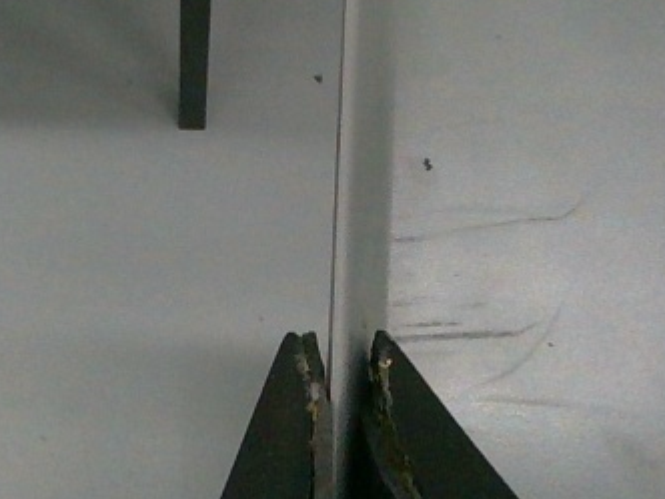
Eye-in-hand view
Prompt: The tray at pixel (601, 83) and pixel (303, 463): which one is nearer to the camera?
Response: I'd say pixel (303, 463).

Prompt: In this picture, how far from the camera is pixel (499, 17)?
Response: Around 12.1 cm.

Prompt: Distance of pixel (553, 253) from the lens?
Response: It's 11.2 cm away.

